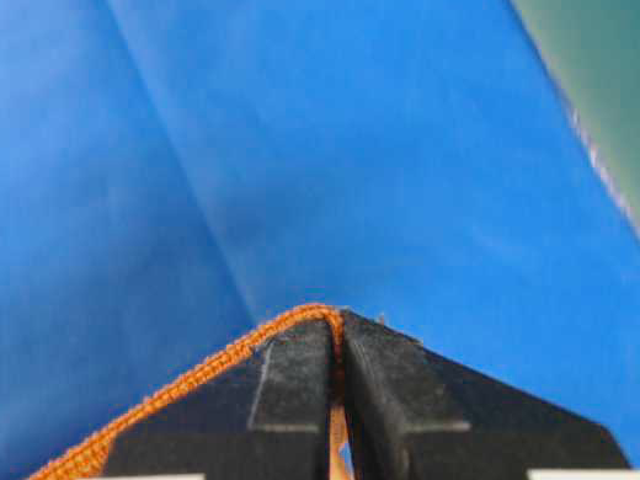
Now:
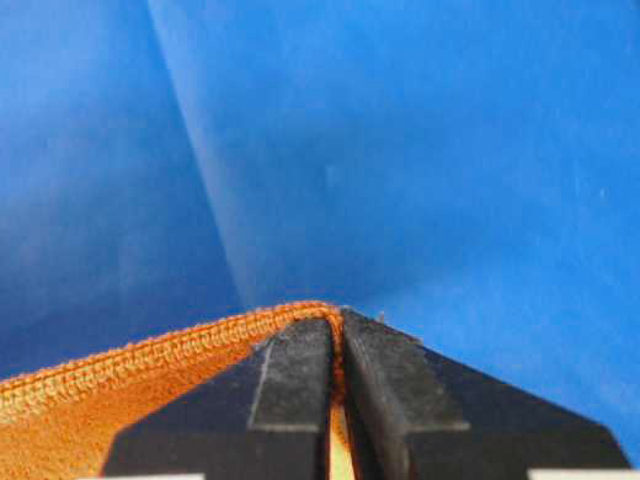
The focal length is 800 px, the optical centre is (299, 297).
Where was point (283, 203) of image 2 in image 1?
[221, 127]
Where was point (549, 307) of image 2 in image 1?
[438, 183]
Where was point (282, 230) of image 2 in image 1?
[223, 147]
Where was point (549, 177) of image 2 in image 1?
[427, 88]
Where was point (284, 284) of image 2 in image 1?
[229, 186]
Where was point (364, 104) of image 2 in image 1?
[276, 50]
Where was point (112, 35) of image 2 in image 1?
[80, 20]
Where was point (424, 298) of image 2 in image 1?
[338, 186]
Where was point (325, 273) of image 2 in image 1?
[259, 175]
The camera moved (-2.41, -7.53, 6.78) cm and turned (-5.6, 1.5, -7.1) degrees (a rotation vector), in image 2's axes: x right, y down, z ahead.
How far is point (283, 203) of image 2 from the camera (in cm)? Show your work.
In image 1: (221, 127)
Lens distortion: small
Corrected for the turn = (221, 127) rotated by (5.6, -1.5, 7.1) degrees = (225, 33)
Disparity in y = 33 - 203 = -170 px
Pixels from centre = 33 - 297 = -264 px
Depth = (focal length × move down - pixels from centre × move ahead) / disparity = (800 × (-7.53) - (-264) × 6.78) / (-170) = (-6024 - (-1789.92)) / (-170) = -4234.08 / (-170) = 24.9 cm
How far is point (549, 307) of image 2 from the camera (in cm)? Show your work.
In image 1: (438, 183)
Lens distortion: small
Corrected for the turn = (438, 183) rotated by (5.6, -1.5, 7.1) degrees = (437, 120)
Disparity in y = 120 - 307 = -187 px
Pixels from centre = 120 - 297 = -177 px
Depth = (focal length × move down - pixels from centre × move ahead) / disparity = (800 × (-7.53) - (-177) × 6.78) / (-187) = (-6024 - (-1200.06)) / (-187) = -4823.94 / (-187) = 25.8 cm
